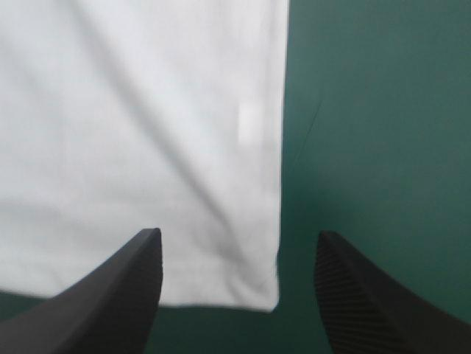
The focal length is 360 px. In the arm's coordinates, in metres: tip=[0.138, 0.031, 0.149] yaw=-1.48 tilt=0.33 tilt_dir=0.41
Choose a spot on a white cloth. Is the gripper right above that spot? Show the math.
White cloth: pixel (141, 106)
Spot straight below the gripper: (252, 212)
Gap right in the picture ~ -0.061 m
Gap up in the picture ~ 0.058 m
Picture right, in the arm's axes = (cos(yaw), sin(yaw)) = (cos(-1.48), sin(-1.48)) = (0.091, -0.996)
Picture up, in the arm's axes = (-sin(yaw), cos(yaw)) = (0.996, 0.091)
Move = gap right * picture right + gap up * picture up = -0.061 * (0.091, -0.996) + 0.058 * (0.996, 0.091) = (0.052, 0.066) m
New position = tip + move = (0.138, 0.031) + (0.052, 0.066) = (0.190, 0.097) m
Length of the move = sqrt(0.052**2 + 0.066**2) = 0.084 m
Lined up (within 0.02 m)? 0.084 >= 0.02, so no
